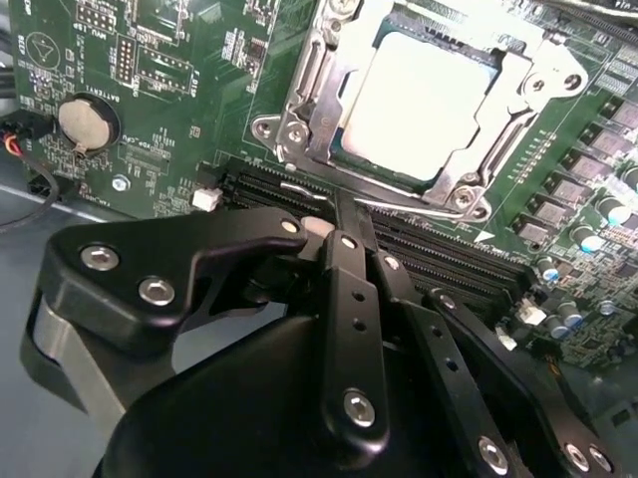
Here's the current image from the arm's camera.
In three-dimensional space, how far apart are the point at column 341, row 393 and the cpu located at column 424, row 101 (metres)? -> 0.107 metres.
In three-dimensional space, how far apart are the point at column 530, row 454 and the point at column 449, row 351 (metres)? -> 0.026 metres.
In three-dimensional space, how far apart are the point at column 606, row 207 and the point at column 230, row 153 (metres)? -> 0.151 metres.
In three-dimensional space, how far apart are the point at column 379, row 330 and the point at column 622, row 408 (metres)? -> 0.161 metres.
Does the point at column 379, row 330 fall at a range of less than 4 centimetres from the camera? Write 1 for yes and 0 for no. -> 0
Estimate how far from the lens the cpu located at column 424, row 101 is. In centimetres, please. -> 13.5 centimetres.
